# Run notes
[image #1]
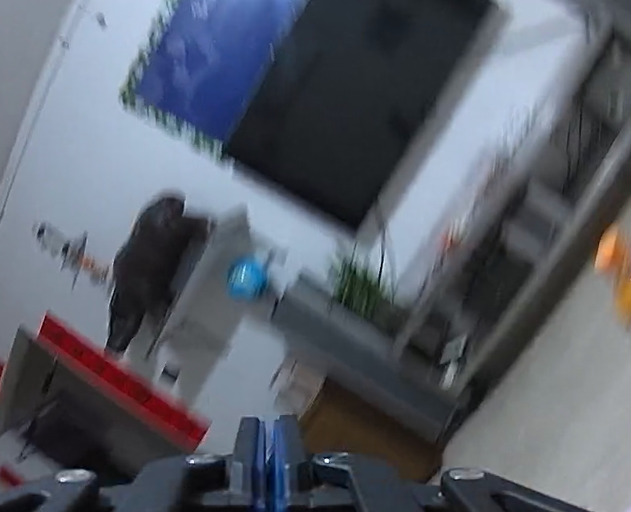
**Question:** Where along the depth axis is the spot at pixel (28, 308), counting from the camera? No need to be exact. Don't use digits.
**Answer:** three hundred thirteen centimetres

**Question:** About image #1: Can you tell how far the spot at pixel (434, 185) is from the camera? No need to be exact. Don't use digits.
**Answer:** two hundred forty-one centimetres

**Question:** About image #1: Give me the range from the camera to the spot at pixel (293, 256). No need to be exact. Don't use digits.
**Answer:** two hundred sixty-three centimetres

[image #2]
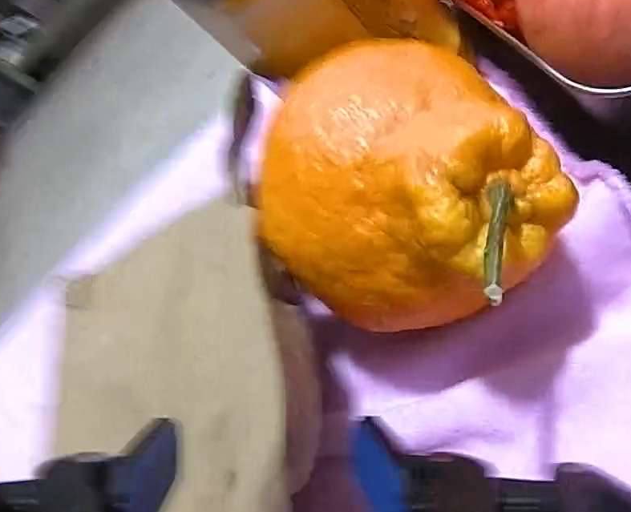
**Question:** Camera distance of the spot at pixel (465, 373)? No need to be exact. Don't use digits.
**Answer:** twenty-three centimetres

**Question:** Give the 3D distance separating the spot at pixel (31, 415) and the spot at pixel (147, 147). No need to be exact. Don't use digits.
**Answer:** ninety-nine centimetres

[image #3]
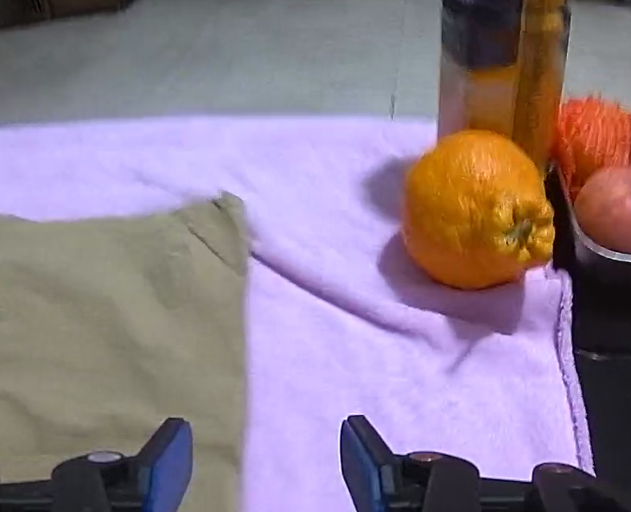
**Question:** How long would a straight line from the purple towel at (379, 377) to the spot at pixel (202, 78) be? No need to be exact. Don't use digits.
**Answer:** one hundred thirty-seven centimetres

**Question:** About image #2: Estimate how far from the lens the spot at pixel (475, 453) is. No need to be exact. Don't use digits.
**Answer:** twenty-two centimetres

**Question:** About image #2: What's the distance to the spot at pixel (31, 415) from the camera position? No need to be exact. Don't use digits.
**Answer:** forty-one centimetres

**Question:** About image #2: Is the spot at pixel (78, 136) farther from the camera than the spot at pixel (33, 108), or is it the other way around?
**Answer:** the spot at pixel (33, 108)

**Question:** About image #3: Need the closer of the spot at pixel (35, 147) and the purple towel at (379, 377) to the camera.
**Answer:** the purple towel at (379, 377)

